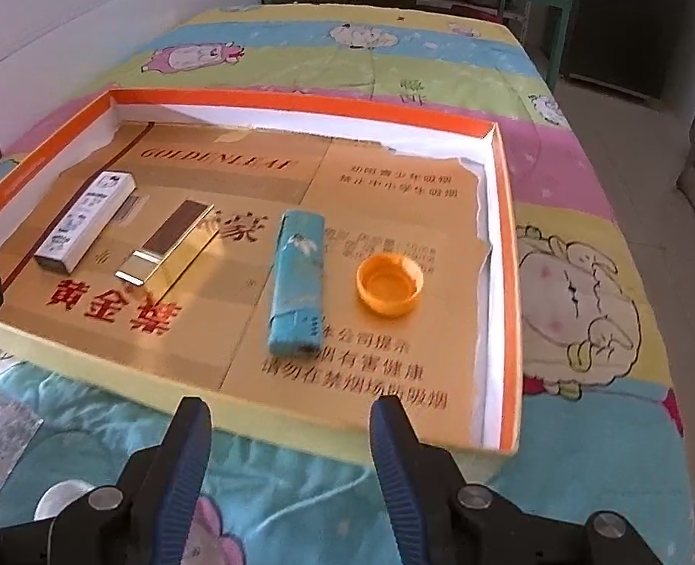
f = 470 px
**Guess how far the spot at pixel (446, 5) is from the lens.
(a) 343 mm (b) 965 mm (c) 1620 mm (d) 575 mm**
c

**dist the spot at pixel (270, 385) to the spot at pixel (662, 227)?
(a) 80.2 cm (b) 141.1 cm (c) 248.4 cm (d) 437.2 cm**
b

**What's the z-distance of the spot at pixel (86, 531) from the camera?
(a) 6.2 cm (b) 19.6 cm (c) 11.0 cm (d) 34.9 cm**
a

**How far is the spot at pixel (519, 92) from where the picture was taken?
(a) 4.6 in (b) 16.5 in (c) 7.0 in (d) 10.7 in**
b

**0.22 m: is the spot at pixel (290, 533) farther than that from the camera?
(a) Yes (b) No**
b

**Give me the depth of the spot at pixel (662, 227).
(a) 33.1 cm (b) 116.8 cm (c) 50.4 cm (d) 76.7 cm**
b

